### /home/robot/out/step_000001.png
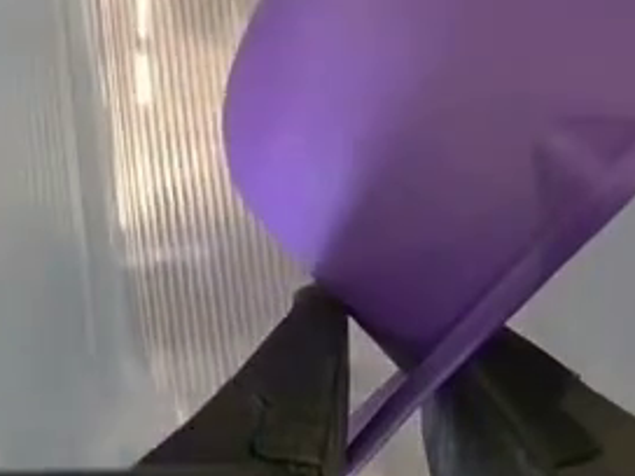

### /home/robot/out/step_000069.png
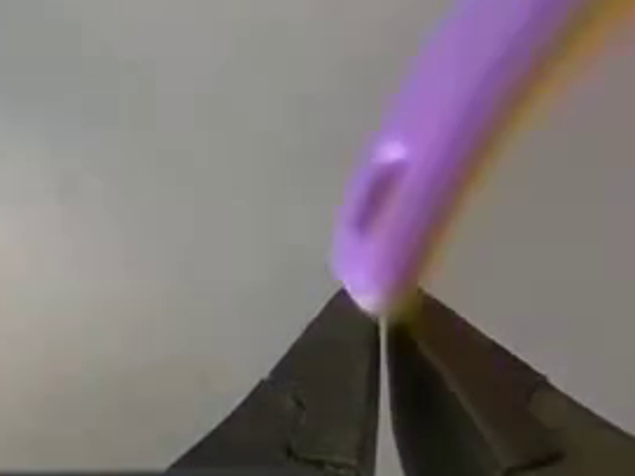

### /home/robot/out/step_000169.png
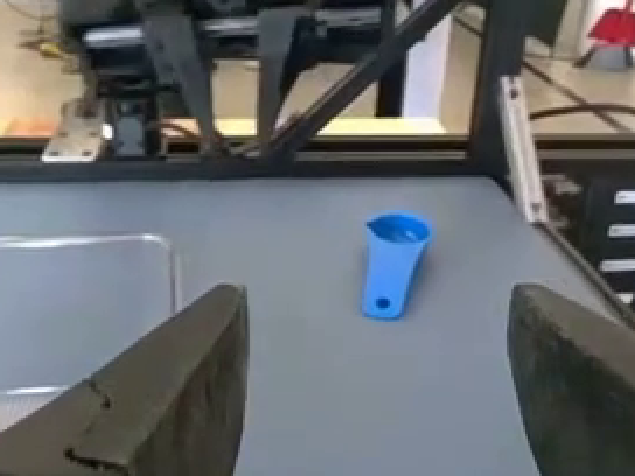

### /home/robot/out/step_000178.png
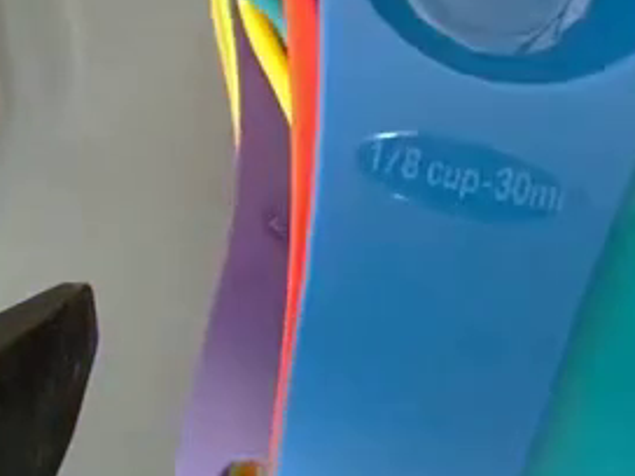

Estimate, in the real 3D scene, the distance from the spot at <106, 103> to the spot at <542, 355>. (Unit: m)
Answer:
0.131
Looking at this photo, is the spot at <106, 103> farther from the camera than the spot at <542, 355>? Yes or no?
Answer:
yes
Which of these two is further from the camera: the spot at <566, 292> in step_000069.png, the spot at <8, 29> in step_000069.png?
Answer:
spot at <8, 29> in step_000069.png
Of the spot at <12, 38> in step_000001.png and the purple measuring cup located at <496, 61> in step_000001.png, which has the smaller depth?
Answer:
purple measuring cup located at <496, 61> in step_000001.png
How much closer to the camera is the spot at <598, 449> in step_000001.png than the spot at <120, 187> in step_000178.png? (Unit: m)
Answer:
0.121
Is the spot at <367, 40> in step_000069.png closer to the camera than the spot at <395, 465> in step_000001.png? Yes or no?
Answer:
yes
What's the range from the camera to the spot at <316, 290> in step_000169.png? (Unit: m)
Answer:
0.568
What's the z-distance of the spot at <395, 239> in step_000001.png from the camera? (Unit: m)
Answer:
0.086
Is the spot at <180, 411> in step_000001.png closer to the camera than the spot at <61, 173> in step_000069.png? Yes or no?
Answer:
no
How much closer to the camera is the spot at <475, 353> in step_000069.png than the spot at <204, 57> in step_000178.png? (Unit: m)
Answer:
0.100
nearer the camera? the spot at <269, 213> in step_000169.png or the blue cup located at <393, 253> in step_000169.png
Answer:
blue cup located at <393, 253> in step_000169.png
